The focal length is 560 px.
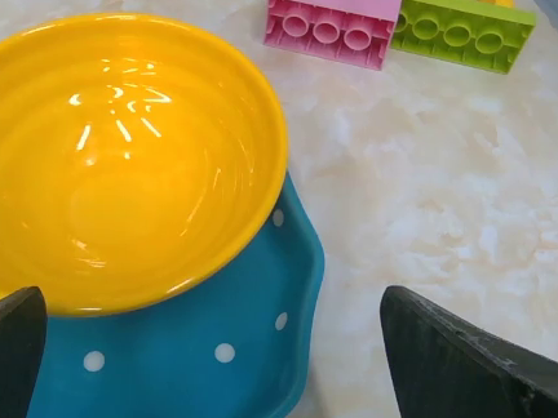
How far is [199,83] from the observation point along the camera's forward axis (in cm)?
21.8

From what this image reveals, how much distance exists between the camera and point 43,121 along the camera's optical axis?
8.48 inches

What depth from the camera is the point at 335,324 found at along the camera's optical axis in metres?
0.219

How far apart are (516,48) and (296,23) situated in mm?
111

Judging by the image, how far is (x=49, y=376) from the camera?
18.8 centimetres

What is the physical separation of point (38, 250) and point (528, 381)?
166mm

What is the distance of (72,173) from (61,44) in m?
0.051

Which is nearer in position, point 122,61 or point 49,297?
point 49,297

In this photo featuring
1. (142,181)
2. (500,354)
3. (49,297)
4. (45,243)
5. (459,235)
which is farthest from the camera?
(459,235)

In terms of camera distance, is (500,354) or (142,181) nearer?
(500,354)

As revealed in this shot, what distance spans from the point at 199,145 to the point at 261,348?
0.082 meters

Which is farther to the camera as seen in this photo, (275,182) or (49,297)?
(275,182)

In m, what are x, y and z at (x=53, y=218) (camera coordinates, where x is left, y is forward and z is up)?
(0.088, 0.210, -0.004)

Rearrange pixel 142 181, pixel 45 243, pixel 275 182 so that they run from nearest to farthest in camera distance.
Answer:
1. pixel 275 182
2. pixel 45 243
3. pixel 142 181

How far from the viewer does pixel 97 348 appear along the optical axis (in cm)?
19.5

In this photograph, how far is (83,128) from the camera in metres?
0.223

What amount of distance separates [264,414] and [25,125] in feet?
0.462

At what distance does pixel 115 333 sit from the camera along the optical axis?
199mm

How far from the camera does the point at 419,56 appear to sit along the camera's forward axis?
308 millimetres

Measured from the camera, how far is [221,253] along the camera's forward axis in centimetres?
16.5

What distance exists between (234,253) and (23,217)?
0.090m

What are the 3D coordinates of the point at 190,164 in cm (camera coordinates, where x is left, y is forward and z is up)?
(3.6, 22.2, 1.8)

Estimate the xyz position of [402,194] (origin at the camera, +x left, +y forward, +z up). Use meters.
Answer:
(-0.055, 0.257, 0.006)
